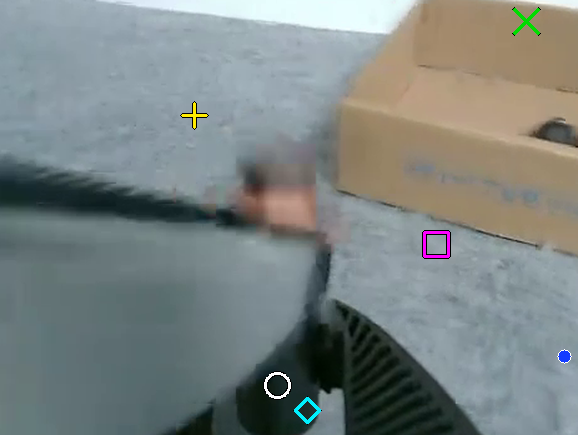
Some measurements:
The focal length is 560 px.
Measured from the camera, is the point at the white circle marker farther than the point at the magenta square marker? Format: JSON {"estimate": false}
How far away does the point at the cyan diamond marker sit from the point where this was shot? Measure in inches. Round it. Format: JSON {"estimate_in": 5}
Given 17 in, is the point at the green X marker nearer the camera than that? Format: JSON {"estimate": true}
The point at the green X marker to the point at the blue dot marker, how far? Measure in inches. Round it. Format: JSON {"estimate_in": 9}
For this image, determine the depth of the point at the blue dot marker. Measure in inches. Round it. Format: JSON {"estimate_in": 8}
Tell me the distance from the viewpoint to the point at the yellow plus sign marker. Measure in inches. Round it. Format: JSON {"estimate_in": 14}
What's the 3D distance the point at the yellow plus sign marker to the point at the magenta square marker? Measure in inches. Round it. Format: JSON {"estimate_in": 7}
